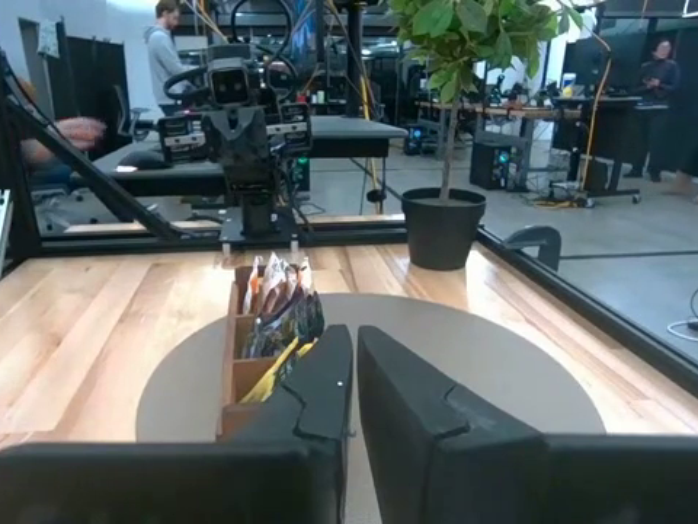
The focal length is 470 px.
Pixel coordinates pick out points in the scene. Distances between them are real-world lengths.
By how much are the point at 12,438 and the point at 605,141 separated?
481.6cm

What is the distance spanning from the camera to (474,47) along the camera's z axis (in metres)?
0.572

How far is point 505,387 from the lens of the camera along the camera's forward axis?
422 millimetres

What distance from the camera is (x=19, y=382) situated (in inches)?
15.81

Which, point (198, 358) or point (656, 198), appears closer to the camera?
point (198, 358)

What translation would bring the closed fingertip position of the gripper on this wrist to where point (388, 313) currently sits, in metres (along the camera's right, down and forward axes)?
(0.043, 0.040, 0.441)

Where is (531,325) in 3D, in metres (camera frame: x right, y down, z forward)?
(0.200, 0.070, 0.537)

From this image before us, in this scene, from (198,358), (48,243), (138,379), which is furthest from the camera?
(48,243)

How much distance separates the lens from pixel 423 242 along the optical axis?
67.2 centimetres

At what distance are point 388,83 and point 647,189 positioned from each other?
2.704 metres

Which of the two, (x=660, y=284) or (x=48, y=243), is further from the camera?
(x=660, y=284)

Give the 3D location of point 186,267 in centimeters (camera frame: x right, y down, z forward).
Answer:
(-23.7, 0.7, 67.0)

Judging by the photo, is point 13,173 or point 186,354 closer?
point 186,354

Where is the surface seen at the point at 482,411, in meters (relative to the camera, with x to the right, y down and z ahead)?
(0.019, 0.021, 0.068)

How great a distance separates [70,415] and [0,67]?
521mm

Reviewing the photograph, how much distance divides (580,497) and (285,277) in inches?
16.19

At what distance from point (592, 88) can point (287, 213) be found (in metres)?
4.443

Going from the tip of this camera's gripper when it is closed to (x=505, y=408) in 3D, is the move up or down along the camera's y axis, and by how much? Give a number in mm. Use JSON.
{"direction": "down", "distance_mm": 101}

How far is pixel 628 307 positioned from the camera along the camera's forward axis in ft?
8.210

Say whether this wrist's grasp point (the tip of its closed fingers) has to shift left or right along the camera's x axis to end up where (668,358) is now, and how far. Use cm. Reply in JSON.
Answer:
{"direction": "right", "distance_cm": 28.8}

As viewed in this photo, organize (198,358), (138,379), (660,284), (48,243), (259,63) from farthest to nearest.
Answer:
(660,284)
(48,243)
(259,63)
(198,358)
(138,379)

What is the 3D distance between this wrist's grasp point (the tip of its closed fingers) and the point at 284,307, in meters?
0.311

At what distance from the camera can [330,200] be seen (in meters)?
3.579

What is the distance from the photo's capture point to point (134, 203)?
2.307ft

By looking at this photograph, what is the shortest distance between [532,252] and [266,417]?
731 millimetres

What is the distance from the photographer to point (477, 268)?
2.290 feet

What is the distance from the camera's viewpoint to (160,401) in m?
0.387
